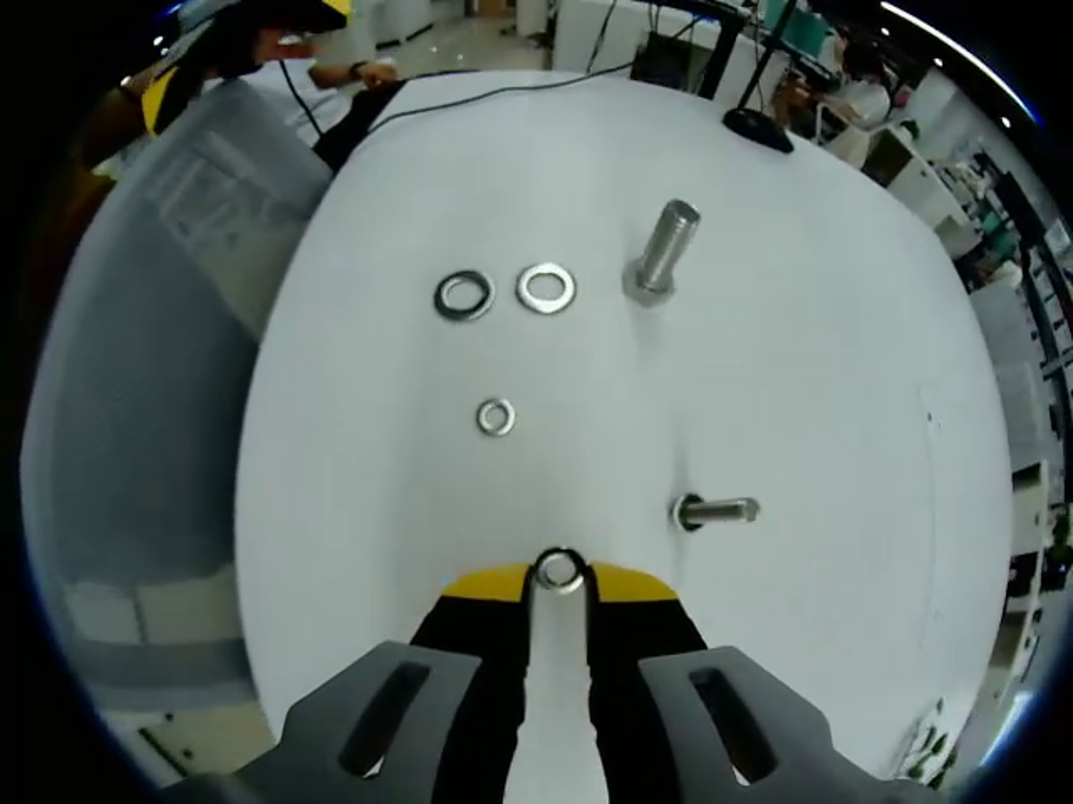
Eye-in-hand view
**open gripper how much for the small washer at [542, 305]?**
0.034 metres.

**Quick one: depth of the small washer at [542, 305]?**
0.193 metres.

